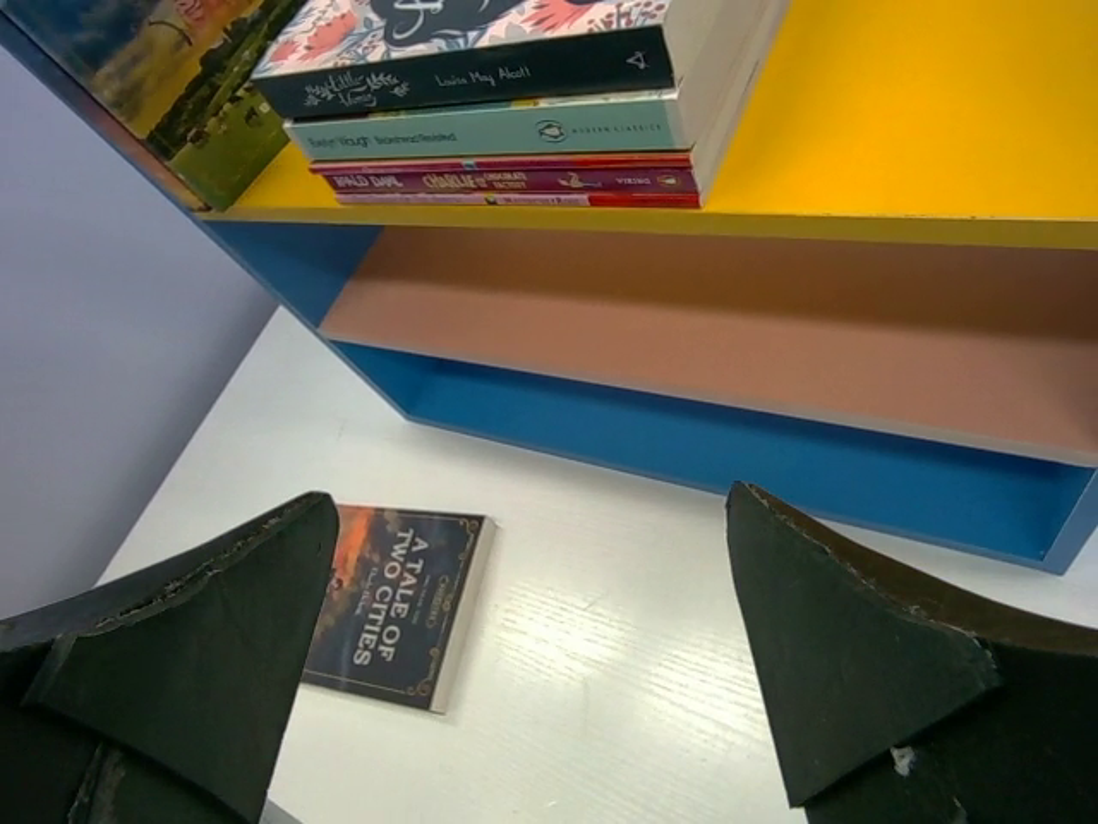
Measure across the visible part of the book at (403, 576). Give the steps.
True size ≈ 14.2 cm
Opposite edges: (378, 697), (418, 511)
Size in the image = √((418 − 378)² + (697 − 511)²) = 190 px
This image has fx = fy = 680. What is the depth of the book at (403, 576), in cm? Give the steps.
Depth = focal length × true size / size in the image = 680 × 14.2 / 190 = 50.8 cm
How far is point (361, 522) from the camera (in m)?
0.566
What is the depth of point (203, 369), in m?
0.787
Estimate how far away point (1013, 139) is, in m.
0.211
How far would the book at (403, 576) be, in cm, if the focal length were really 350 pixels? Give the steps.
Depth = focal length × true size / size in the image = 350 × 14.2 / 190 = 26.2 cm
